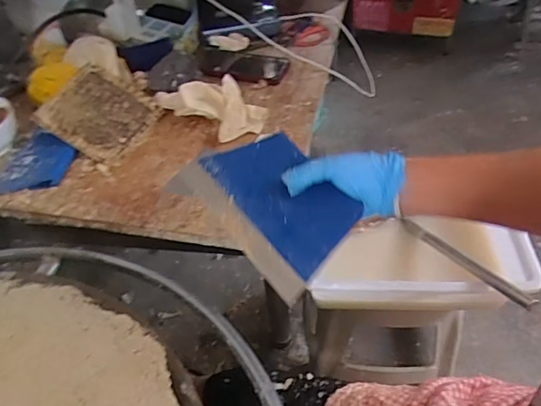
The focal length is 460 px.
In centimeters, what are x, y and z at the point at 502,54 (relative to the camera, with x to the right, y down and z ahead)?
(93.1, -59.6, 185.5)

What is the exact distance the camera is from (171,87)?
0.841 metres

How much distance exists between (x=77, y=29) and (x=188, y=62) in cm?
26.0

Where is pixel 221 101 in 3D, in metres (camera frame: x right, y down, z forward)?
(-0.082, -0.170, 0.771)

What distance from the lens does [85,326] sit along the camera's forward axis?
497 millimetres

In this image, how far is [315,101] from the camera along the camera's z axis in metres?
0.797

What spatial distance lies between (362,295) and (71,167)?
49.6 centimetres

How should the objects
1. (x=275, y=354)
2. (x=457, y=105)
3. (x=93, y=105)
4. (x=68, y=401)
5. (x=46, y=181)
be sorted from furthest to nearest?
(x=457, y=105) > (x=275, y=354) > (x=93, y=105) > (x=46, y=181) > (x=68, y=401)

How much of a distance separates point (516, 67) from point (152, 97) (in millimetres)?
1565

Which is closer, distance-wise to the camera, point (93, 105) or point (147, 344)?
point (147, 344)

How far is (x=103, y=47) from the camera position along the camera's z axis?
817 millimetres

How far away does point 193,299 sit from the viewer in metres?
0.560

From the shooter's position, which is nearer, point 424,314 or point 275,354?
point 424,314

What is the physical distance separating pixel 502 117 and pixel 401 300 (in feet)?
3.635

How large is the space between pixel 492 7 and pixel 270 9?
123.5 cm

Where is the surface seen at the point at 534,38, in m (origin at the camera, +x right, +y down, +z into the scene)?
(1.094, -0.680, 1.912)

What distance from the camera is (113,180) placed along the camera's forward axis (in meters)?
0.686

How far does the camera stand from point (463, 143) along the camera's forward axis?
1.598m

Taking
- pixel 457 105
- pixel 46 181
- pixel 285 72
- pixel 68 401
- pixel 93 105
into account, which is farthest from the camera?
pixel 457 105

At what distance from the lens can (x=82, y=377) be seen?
0.458 meters

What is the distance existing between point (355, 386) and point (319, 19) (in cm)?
74.3

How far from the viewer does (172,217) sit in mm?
624

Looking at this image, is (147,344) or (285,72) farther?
(285,72)
